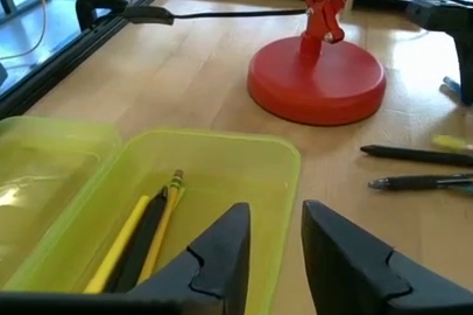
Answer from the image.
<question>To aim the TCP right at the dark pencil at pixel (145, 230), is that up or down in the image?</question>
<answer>down</answer>
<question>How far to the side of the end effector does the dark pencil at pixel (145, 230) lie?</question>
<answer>left 7.1 centimetres</answer>
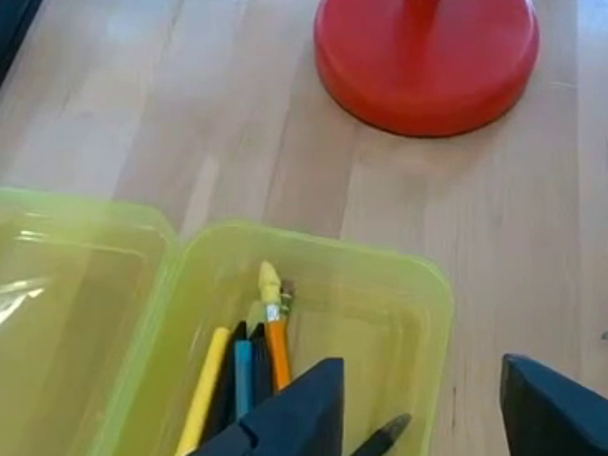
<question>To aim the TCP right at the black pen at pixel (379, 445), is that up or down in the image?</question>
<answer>down</answer>
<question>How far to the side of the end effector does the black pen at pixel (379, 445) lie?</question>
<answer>left 0.8 centimetres</answer>
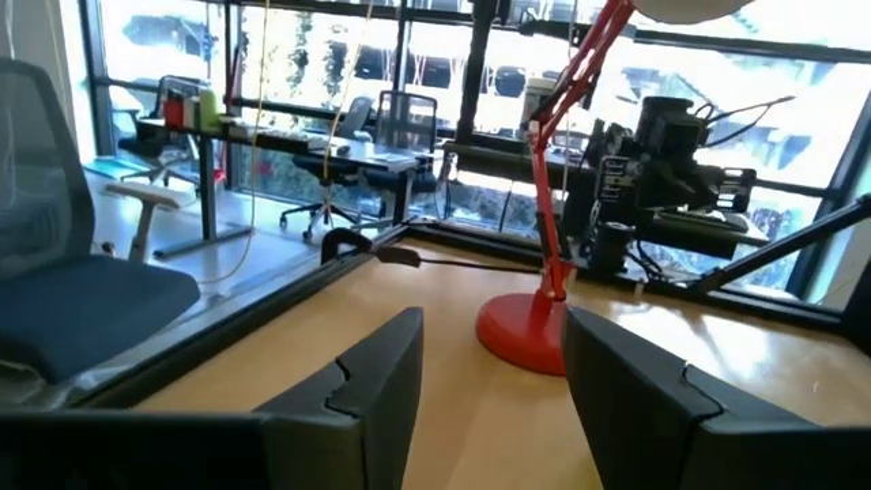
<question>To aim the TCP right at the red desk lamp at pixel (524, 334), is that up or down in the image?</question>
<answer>down</answer>
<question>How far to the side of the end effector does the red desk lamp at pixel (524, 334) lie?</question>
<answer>right 8.1 centimetres</answer>
